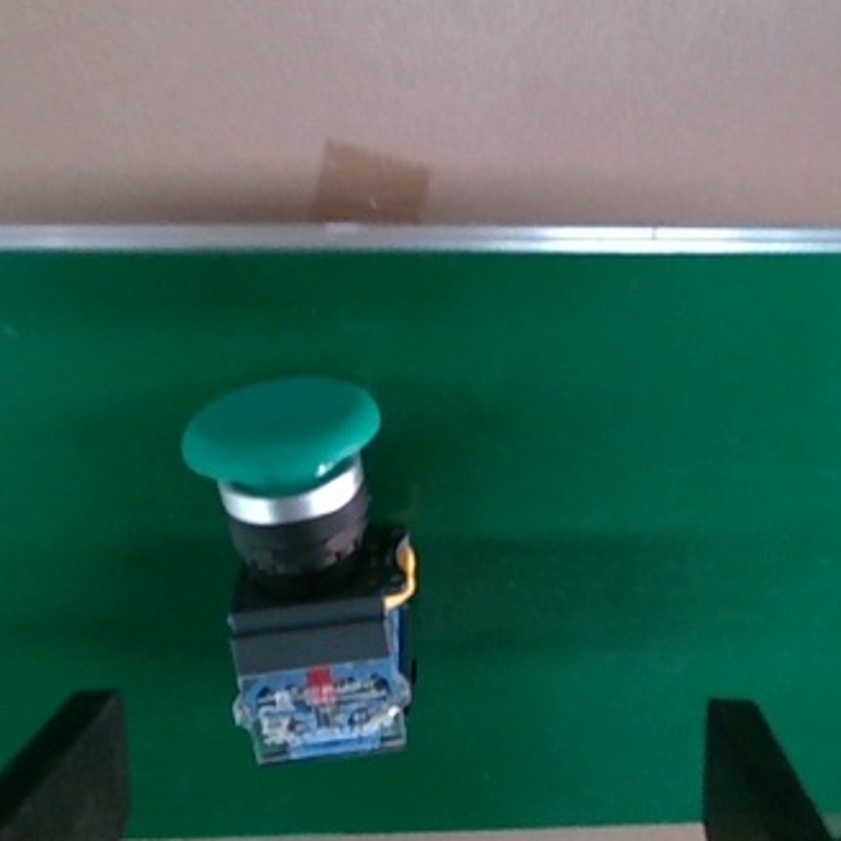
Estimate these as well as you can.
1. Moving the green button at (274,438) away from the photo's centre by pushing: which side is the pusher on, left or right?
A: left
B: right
B: right
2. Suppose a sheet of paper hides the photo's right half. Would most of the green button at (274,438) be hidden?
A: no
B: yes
A: no
